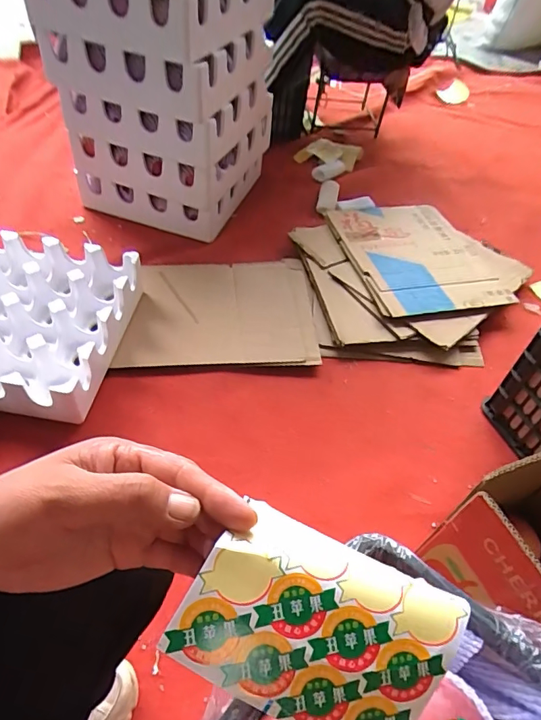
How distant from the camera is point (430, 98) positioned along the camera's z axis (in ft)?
8.007

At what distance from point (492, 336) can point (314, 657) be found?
111.4 cm

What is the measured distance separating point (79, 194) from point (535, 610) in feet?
5.243

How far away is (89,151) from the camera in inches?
56.32

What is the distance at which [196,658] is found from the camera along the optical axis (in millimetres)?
178

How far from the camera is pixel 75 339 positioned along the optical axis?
1.000m

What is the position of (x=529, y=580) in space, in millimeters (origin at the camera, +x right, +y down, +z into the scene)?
(264, 227, 471)

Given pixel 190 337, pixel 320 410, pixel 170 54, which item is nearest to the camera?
pixel 320 410

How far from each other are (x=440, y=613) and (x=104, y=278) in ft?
3.590

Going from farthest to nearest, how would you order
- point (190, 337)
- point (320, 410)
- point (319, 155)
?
point (319, 155) > point (190, 337) > point (320, 410)

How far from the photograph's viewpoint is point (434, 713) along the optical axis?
34.7 centimetres

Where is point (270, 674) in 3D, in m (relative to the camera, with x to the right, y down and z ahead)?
(0.000, 0.132, 0.181)

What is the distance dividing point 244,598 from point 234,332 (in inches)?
36.86

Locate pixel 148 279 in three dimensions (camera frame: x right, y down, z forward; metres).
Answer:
(-0.320, -0.205, 1.223)

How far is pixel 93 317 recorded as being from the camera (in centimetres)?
108.4

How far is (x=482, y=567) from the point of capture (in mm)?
534

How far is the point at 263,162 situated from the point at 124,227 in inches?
24.18

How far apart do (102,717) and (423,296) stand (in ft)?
3.510

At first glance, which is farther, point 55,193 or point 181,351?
point 55,193

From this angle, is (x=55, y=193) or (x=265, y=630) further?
(x=55, y=193)

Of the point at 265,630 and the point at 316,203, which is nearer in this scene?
the point at 265,630

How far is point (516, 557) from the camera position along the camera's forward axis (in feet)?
1.584

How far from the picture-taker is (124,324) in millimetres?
1058
